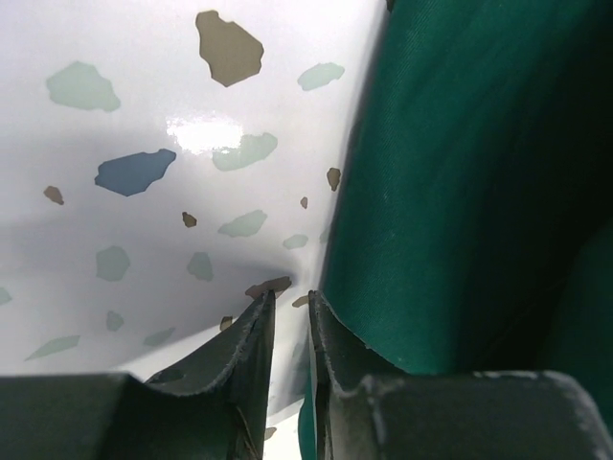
I want to know how far point (333, 128) is from the camera. Round it. Tell me briefly. It's about 12 centimeters away.
Out of point (269, 175) and point (397, 228), which one is the farther away? Tell me briefly. Point (397, 228) is farther.
how far is point (397, 228) from point (269, 175) in real life
Round it. Tell me briefly. ~6 centimeters
Guess how far point (221, 22) is from the lens. Round it. Tell me briefly. 9 centimeters or so.
